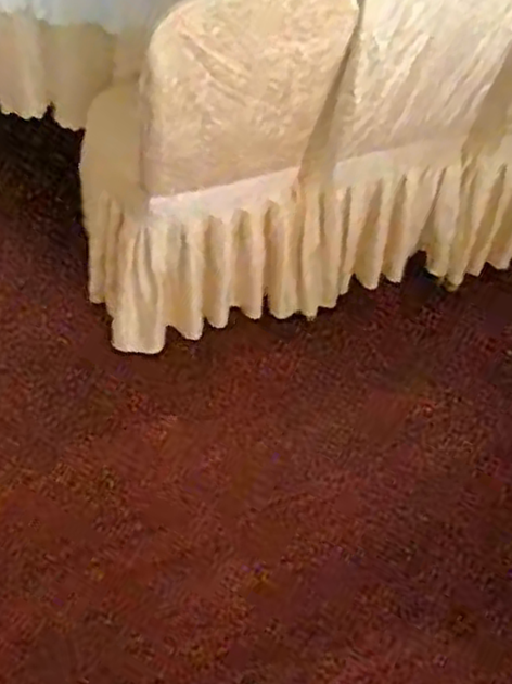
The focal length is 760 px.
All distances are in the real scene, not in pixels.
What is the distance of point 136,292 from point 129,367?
0.307 metres

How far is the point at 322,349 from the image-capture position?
2.180 meters

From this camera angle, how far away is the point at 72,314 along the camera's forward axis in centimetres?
255.0

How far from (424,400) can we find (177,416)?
0.755 m

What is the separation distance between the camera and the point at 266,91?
1.572 m

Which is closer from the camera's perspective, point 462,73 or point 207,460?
point 462,73

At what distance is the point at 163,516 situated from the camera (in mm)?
2117

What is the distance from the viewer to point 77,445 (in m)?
2.130

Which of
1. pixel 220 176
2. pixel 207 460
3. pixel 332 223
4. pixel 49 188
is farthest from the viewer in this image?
pixel 49 188

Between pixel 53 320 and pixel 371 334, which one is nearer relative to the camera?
pixel 371 334

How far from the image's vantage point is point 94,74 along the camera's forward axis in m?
2.114

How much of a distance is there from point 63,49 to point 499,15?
3.648 feet

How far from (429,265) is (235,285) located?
59.1 centimetres

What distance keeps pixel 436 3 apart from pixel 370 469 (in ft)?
4.122

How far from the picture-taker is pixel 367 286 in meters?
2.143

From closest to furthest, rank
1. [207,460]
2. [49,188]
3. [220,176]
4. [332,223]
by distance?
1. [220,176]
2. [332,223]
3. [207,460]
4. [49,188]

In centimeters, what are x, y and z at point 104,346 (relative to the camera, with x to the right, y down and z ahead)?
(-42.6, 1.4, 211.8)

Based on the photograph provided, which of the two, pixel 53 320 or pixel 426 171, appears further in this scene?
pixel 53 320

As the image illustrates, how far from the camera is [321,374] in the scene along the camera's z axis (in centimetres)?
222.1

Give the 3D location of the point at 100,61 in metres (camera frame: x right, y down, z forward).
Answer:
(-0.423, -0.758, 2.074)

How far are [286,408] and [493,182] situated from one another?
2.756 feet

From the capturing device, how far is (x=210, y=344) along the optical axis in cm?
208.5

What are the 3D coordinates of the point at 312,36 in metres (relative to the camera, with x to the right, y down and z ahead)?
(0.109, -0.591, 1.508)
